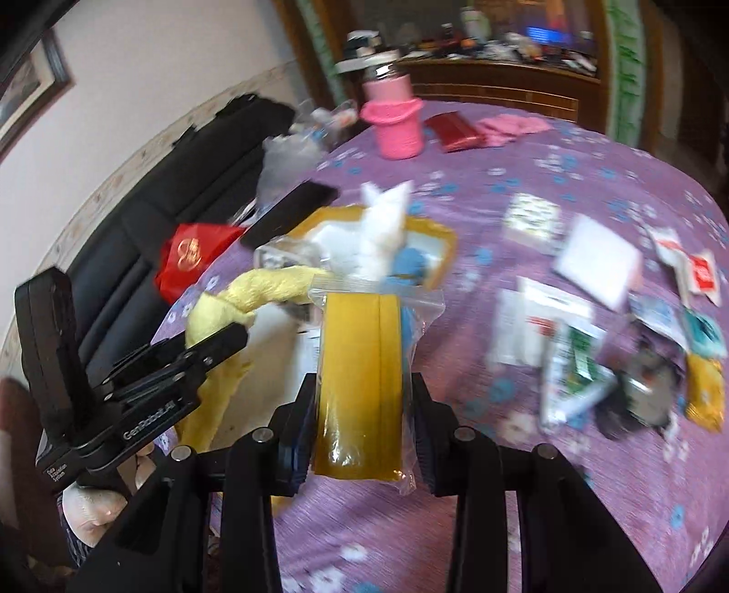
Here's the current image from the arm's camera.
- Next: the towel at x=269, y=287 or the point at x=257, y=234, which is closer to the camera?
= towel at x=269, y=287
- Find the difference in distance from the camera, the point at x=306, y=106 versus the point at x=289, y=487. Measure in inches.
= 39.4
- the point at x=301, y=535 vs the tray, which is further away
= tray
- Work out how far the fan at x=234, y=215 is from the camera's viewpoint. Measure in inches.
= not visible
